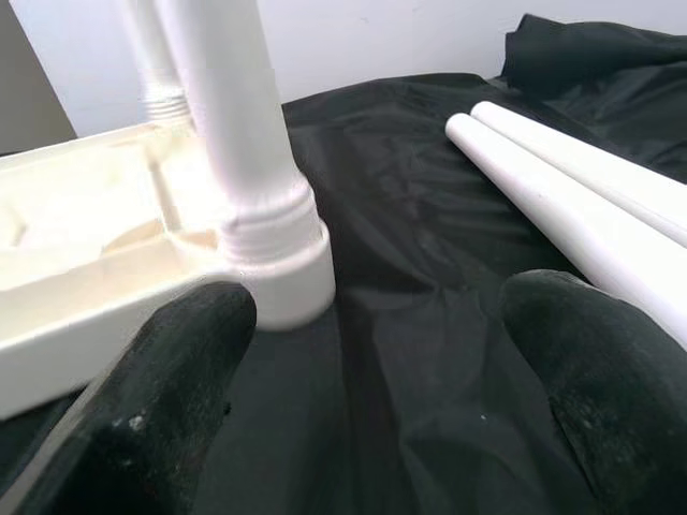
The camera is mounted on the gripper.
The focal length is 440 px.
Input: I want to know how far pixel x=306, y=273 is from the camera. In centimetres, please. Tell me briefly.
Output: The distance between the lens and pixel x=306, y=273 is 18.8 centimetres.
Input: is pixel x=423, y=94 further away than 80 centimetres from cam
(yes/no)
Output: No.
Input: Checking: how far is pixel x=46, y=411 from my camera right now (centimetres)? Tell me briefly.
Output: Pixel x=46, y=411 is at a depth of 17.4 centimetres.
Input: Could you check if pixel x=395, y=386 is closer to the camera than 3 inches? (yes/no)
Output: No.
